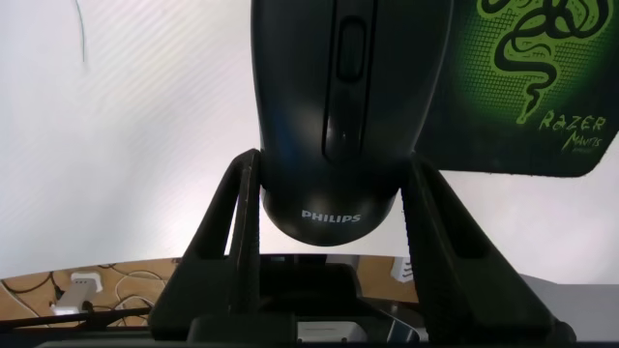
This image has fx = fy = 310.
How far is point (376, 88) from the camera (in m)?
0.088
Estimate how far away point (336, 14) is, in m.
0.079
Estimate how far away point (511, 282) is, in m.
0.071
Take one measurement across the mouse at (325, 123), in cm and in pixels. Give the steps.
Physical size: about 5.2 cm
Endpoints: (259, 123), (423, 123)
Size in the image = 423 - 259 = 164 px
